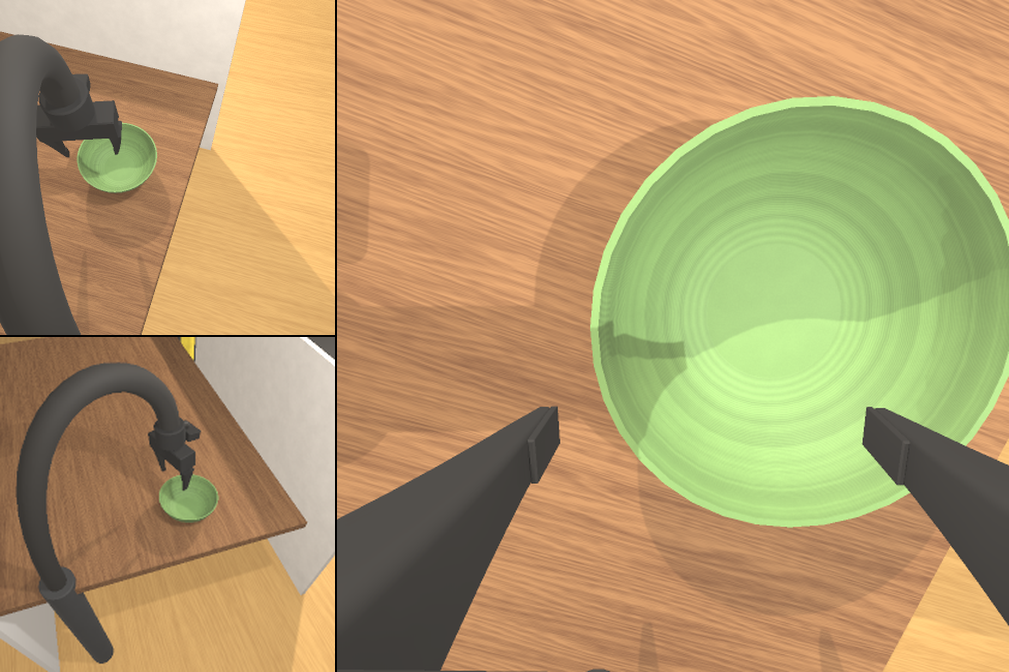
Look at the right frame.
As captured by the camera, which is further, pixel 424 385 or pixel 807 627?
pixel 807 627

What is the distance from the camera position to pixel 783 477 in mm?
208

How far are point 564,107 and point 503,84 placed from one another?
0.095 feet

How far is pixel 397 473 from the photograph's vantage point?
0.236 m

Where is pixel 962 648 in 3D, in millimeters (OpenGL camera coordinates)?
(734, -791, -1099)

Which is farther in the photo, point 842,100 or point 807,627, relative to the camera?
point 807,627

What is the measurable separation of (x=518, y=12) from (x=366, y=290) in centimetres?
14.9

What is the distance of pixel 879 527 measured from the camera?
0.255 m

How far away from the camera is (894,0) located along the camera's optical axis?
0.198 meters

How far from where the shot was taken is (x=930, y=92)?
8.13 inches

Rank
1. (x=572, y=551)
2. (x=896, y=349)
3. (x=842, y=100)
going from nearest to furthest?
(x=842, y=100) → (x=896, y=349) → (x=572, y=551)

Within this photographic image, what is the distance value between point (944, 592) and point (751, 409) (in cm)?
119.4

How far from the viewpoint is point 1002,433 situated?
24.5 cm

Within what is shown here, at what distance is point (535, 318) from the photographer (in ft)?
0.727

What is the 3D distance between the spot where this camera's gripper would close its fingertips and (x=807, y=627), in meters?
0.218

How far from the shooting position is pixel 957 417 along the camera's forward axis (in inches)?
7.41

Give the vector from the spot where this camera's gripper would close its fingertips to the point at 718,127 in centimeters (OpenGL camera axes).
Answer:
(0.4, 10.0, -2.3)

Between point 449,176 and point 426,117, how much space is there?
0.027 m

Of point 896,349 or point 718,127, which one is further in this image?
point 896,349

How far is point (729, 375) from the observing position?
0.227 meters

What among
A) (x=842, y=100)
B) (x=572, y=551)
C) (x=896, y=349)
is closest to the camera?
(x=842, y=100)

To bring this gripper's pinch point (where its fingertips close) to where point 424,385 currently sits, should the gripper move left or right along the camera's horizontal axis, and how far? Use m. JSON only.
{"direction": "left", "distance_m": 0.141}

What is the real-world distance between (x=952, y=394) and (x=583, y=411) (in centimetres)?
17.8

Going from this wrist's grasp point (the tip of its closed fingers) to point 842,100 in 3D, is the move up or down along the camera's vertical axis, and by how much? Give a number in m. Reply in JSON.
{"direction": "up", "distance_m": 0.110}

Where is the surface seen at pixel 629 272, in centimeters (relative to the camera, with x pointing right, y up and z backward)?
(-1.8, 2.7, -18.5)

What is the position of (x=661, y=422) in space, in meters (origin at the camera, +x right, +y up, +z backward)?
(-0.005, -0.040, -0.201)

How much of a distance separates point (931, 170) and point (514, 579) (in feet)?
0.966
